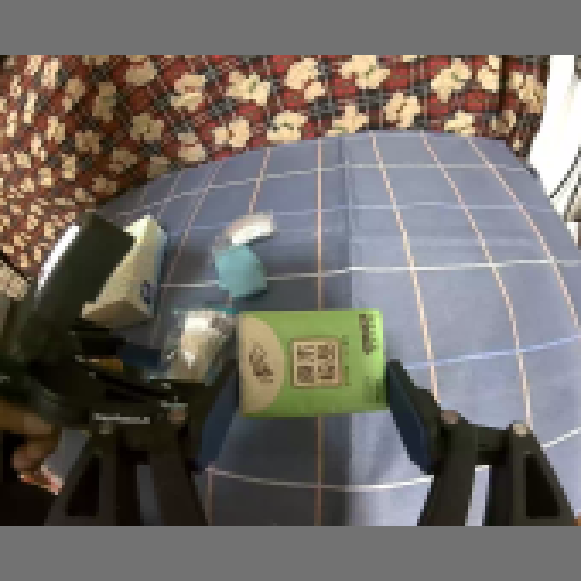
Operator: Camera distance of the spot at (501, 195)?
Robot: About 10 in
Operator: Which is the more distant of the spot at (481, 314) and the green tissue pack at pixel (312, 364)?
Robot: The spot at (481, 314)
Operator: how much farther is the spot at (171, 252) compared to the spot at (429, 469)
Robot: About 10 in
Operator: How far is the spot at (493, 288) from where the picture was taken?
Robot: About 8 in
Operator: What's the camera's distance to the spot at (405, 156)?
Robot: About 13 in
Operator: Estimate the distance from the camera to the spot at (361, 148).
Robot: About 14 in
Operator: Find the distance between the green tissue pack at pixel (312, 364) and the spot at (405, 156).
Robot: About 14 in
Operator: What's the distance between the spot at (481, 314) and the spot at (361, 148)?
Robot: About 12 in
